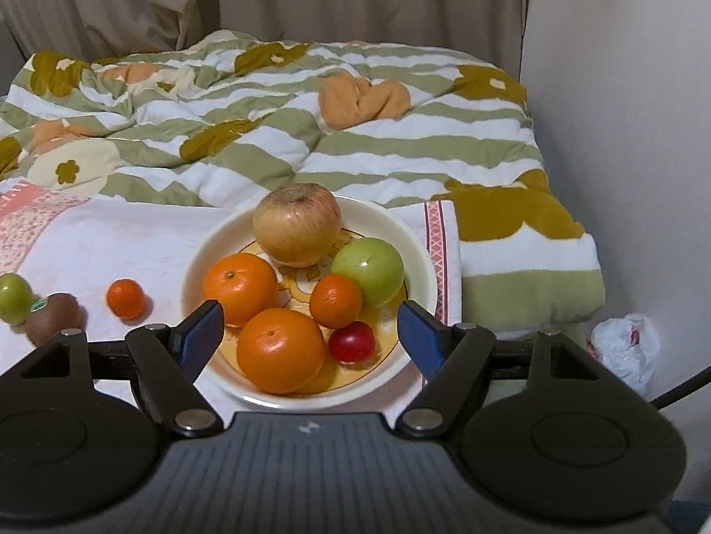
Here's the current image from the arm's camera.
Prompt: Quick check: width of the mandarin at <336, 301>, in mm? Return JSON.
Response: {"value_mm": 35}

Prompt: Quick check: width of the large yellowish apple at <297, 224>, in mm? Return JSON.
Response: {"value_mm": 72}

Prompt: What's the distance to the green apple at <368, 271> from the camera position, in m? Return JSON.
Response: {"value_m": 0.274}

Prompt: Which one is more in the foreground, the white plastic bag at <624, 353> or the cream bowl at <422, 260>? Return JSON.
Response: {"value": "cream bowl"}

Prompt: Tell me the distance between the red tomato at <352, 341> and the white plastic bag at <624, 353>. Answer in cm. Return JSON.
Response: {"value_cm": 56.2}

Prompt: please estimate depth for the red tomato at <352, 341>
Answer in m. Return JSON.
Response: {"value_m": 0.256}

